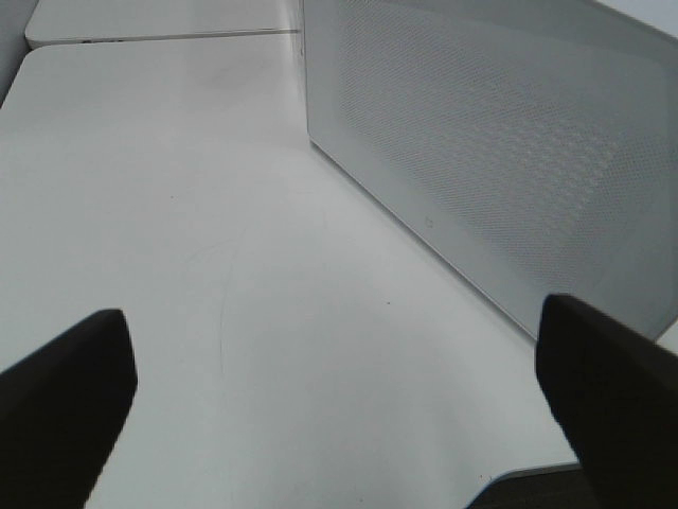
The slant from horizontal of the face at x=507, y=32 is 88 degrees.
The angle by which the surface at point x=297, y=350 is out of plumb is 90 degrees.
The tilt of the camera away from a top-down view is 38 degrees.
